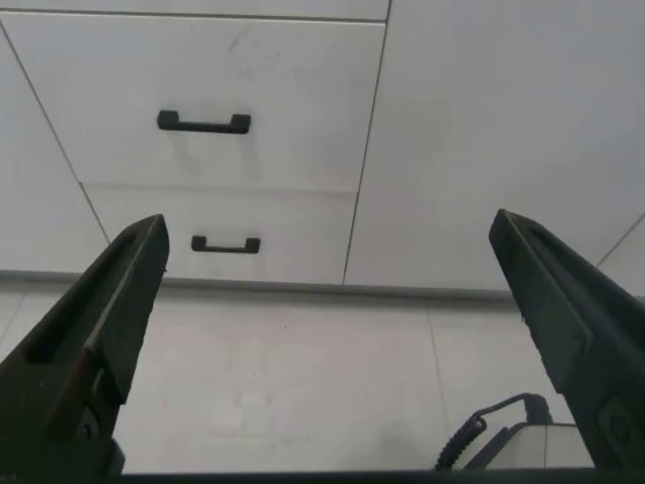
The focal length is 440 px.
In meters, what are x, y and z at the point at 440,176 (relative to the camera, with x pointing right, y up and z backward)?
(0.147, 0.082, -0.562)

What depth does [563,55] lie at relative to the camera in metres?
0.443

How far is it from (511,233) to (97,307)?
10.3cm

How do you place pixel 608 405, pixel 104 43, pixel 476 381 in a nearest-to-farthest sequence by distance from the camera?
pixel 608 405 < pixel 104 43 < pixel 476 381

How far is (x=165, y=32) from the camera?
420 mm

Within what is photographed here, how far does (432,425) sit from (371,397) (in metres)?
0.104

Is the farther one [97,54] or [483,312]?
[483,312]

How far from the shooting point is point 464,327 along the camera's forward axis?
0.825 metres

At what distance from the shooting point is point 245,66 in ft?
1.465

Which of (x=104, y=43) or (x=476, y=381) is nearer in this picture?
(x=104, y=43)

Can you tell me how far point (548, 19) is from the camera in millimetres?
417

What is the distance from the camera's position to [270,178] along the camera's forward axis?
56.0cm

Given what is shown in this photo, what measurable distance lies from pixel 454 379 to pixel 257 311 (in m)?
0.367

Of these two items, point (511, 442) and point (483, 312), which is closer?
point (511, 442)

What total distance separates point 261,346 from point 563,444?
47.2 centimetres

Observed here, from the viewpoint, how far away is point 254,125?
1.643 feet

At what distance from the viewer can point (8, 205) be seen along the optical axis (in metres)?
0.590

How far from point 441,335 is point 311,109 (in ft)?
1.672

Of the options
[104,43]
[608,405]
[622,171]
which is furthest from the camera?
[622,171]

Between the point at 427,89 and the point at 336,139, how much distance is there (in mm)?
113

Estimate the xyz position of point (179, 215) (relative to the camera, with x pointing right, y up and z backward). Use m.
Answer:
(-0.203, 0.037, -0.611)

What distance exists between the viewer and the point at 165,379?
708 mm

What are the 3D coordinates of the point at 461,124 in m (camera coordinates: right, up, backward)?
(0.156, 0.132, -0.503)
